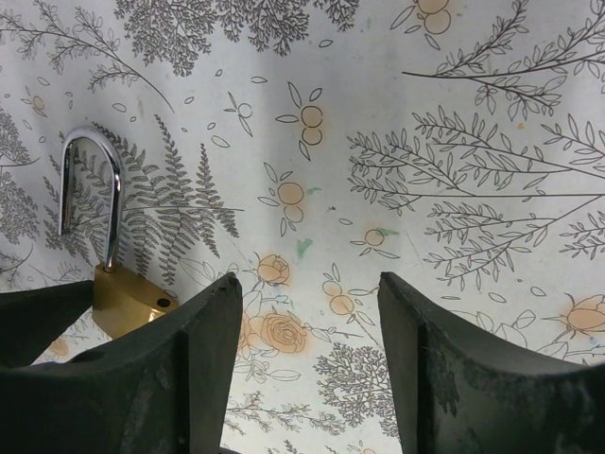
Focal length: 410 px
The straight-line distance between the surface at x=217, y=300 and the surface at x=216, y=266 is 114 mm.
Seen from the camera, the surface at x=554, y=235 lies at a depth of 151 mm.
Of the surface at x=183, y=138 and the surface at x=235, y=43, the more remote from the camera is the surface at x=183, y=138.
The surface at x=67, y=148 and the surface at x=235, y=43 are 125 mm apart.
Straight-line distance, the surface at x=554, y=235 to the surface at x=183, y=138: 167 mm.
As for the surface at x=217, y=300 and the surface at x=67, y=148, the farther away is the surface at x=67, y=148.
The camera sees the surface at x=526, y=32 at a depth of 131 mm.
